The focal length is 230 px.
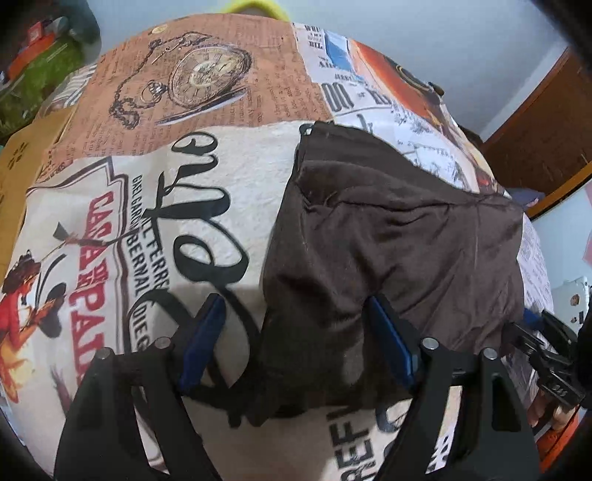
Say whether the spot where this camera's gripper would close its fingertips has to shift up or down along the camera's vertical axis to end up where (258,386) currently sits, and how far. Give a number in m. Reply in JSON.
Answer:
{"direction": "down", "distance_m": 0.041}

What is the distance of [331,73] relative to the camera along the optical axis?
0.937 ft

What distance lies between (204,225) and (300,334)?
97mm

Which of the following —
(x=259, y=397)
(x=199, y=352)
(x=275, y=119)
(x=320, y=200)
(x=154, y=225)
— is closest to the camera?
(x=199, y=352)

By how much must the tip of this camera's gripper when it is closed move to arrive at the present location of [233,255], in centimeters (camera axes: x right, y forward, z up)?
(-3.9, 0.6, 2.4)

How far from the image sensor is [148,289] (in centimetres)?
12.8

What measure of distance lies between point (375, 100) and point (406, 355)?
0.278 m

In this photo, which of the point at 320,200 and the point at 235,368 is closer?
the point at 235,368

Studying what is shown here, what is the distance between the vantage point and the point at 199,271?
0.131 meters

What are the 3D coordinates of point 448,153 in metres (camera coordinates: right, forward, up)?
(0.171, 0.203, 0.097)

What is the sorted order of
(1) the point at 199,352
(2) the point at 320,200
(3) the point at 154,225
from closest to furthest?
(1) the point at 199,352, (2) the point at 320,200, (3) the point at 154,225

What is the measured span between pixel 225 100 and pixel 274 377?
292 mm

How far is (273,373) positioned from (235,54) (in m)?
0.390

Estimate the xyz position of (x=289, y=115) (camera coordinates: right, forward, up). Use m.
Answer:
(-0.008, 0.230, 0.139)

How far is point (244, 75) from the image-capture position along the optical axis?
24.5 centimetres

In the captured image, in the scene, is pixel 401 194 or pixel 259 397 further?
pixel 401 194

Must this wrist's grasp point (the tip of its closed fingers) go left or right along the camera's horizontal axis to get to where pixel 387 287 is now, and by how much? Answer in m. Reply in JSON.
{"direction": "right", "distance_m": 0.050}

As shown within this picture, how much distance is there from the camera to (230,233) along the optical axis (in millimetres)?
144

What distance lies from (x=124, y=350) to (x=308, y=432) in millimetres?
114

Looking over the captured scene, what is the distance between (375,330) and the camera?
94 mm

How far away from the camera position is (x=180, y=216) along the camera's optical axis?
0.154 m

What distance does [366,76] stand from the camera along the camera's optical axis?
332mm

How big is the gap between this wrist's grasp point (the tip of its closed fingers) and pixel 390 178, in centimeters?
9.5

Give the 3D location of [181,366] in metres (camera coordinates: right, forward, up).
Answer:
(-0.039, 0.062, -0.043)

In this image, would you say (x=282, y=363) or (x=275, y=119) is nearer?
(x=282, y=363)

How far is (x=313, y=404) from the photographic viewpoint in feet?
0.319

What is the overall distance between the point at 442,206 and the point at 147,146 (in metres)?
0.309
